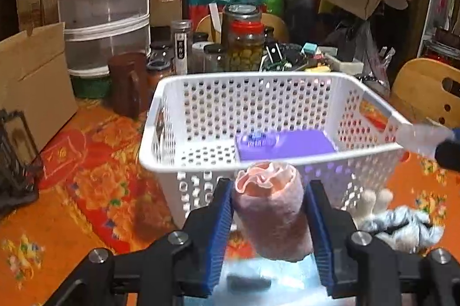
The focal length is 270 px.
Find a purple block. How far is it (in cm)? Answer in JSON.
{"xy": [285, 143], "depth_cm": 33.1}
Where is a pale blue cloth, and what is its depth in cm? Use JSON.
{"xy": [267, 296], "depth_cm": 20.8}
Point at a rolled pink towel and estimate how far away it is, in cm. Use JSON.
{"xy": [270, 204], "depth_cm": 10.7}
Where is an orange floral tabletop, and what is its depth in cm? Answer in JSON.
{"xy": [70, 190], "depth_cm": 31.4}
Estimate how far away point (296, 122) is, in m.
0.467
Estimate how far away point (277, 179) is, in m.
0.114
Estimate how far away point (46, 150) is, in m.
0.377
